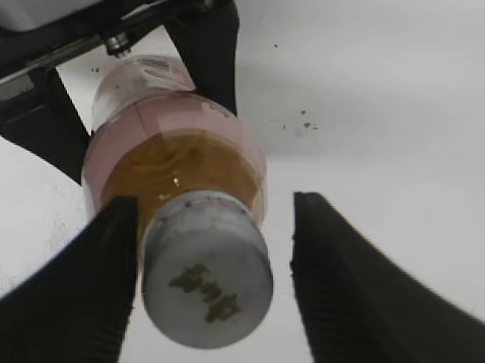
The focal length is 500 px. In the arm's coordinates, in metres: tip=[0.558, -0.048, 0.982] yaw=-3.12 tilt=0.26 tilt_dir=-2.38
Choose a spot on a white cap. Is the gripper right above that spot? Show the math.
White cap: at (208, 278)
Where the gripper would land: (219, 232)
Gap right in the image ≈ -0.005 m
Gap up in the image ≈ -0.004 m
Image right, in the arm's axes = (cos(yaw), sin(yaw)) = (cos(-3.12), sin(-3.12)) = (-1.000, -0.022)
Image up, in the arm's axes = (-sin(yaw), cos(yaw)) = (0.022, -1.000)
Move = gap right × image right + gap up × image up = -0.005 × (-1.000, -0.022) + (-0.004) × (0.022, -1.000) = (0.005, 0.004) m
Target = tip + move = (0.558, -0.048) + (0.005, 0.004) = (0.563, -0.044) m
Distance to move = √(0.005² + 0.004²) = 0.006 m
Lined up (within 0.02 m)? 0.006 < 0.02, so yes
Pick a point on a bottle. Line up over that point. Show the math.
Bottle: at (167, 147)
Where the gripper would land: (219, 232)
Gap right in the image ≈ -0.009 m
Gap up in the image ≈ 0.013 m
Image right, in the arm's axes = (cos(yaw), sin(yaw)) = (cos(-3.12), sin(-3.12)) = (-1.000, -0.022)
Image up, in the arm's axes = (-sin(yaw), cos(yaw)) = (0.022, -1.000)
Move = gap right × image right + gap up × image up = -0.009 × (-1.000, -0.022) + 0.013 × (0.022, -1.000) = (0.009, -0.013) m
Target = tip + move = (0.558, -0.048) + (0.009, -0.013) = (0.567, -0.061) m
Distance to move = √(0.009² + (-0.013)²) = 0.016 m
Already lined up (within 0.02 m)? 0.016 < 0.02, so yes
